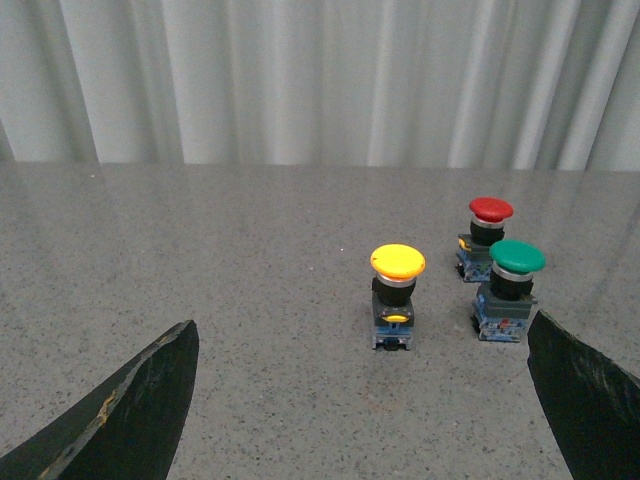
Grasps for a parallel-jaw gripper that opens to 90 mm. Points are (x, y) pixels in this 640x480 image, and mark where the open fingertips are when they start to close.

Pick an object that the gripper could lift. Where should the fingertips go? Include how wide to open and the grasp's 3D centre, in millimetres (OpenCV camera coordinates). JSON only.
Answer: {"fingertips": [[468, 274], [550, 297]], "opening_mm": 59, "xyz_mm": [144, 30, 303]}

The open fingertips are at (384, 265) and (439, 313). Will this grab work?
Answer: Yes

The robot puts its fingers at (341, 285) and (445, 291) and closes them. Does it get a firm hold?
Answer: Yes

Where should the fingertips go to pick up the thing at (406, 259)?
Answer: [[353, 286], [434, 297]]

